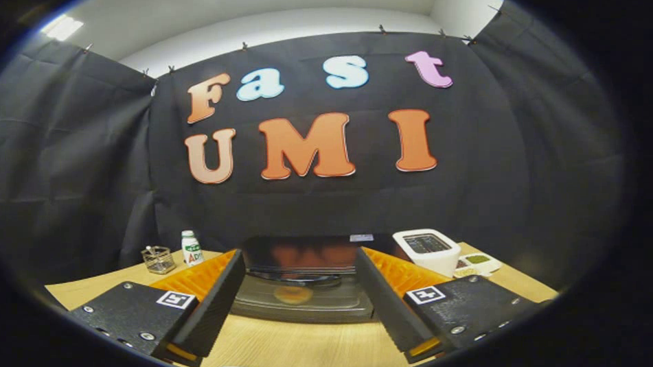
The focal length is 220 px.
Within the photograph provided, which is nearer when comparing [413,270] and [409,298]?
[409,298]

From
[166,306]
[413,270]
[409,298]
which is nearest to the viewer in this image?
[166,306]

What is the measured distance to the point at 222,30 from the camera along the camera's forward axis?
1.319 m

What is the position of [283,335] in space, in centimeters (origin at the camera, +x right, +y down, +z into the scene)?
(-6.1, 30.2, 29.6)

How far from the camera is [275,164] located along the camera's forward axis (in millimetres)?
881

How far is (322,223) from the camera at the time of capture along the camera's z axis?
860mm

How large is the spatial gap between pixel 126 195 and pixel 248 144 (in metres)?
0.729

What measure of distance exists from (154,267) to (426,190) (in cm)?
102.8

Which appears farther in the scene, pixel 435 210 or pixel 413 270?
pixel 435 210

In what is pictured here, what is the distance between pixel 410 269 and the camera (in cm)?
11.2

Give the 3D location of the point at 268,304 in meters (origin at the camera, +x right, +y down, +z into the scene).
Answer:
(-0.100, 0.263, 0.352)

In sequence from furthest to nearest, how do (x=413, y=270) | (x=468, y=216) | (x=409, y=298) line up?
(x=468, y=216)
(x=413, y=270)
(x=409, y=298)

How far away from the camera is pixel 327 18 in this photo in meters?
1.252

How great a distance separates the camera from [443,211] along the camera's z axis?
0.798m

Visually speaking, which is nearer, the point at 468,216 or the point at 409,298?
the point at 409,298

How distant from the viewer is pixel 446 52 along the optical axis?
0.787m

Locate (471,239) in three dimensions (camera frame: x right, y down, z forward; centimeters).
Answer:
(62.0, 27.0, 77.7)

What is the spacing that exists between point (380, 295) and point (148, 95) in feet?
5.066

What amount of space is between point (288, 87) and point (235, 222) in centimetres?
71.7

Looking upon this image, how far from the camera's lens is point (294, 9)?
1.292m

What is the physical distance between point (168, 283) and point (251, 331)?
13.15 inches

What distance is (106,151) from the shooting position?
66.9cm

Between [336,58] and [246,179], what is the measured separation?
730 mm
